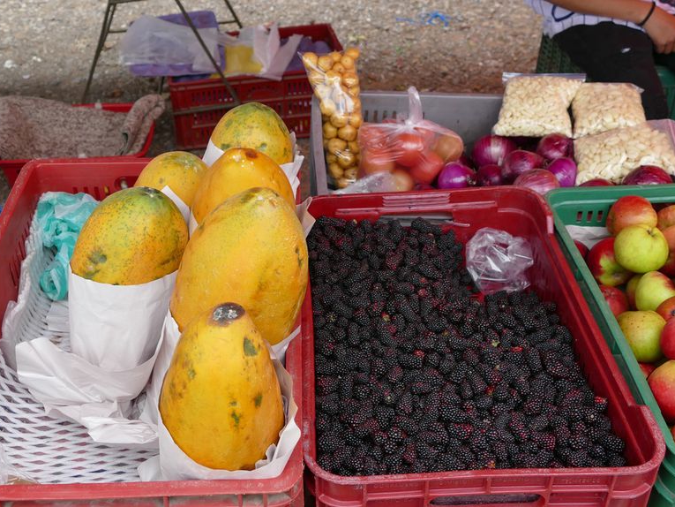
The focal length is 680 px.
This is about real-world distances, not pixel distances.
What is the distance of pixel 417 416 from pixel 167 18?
3.57 metres

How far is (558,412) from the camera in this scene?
164 cm

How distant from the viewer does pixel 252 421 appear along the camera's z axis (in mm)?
1157

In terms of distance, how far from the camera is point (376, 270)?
2049 mm

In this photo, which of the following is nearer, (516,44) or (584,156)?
(584,156)

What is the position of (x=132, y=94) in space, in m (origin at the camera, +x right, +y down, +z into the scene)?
(-1.44, -1.12, 4.77)

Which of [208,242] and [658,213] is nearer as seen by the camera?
[208,242]

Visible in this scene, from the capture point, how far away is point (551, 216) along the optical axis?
2.05m

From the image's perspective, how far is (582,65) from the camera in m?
3.21

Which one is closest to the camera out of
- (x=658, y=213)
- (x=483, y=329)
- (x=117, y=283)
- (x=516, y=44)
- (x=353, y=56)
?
(x=117, y=283)

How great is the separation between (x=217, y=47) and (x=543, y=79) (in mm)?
1990

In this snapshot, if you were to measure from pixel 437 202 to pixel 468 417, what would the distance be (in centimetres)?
85

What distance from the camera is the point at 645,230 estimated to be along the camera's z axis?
2.07 metres

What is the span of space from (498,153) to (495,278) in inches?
35.0

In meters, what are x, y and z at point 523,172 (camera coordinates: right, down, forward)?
(0.71, -0.31, 2.62)

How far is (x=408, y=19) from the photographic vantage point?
18.9 ft

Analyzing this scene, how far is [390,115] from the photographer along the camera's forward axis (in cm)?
304

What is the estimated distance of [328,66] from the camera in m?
2.76

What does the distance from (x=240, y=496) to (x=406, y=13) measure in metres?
5.36

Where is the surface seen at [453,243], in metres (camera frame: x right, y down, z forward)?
(0.36, -0.03, 2.15)

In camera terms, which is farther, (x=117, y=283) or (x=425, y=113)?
(x=425, y=113)

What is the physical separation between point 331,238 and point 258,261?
34.5 inches

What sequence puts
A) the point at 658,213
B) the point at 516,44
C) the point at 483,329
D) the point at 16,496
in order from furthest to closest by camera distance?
the point at 516,44, the point at 658,213, the point at 483,329, the point at 16,496
